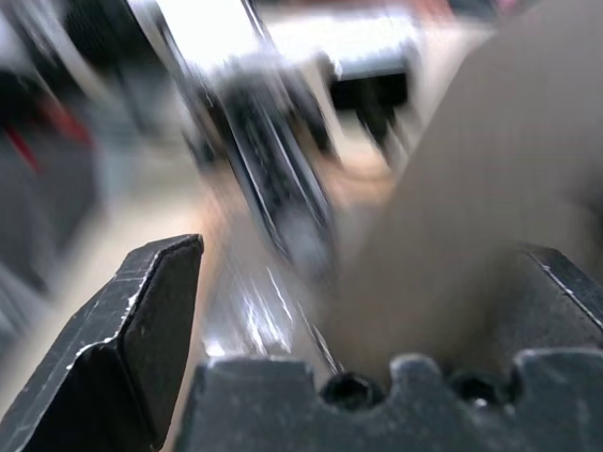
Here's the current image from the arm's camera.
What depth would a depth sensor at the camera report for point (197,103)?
6.8 in

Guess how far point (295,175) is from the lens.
6.0 in

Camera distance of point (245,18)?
7.6 in

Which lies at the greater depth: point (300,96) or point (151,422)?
point (300,96)

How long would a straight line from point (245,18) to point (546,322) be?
6.9 in

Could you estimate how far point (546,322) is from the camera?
2.9 in

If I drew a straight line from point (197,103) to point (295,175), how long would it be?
2.2 in

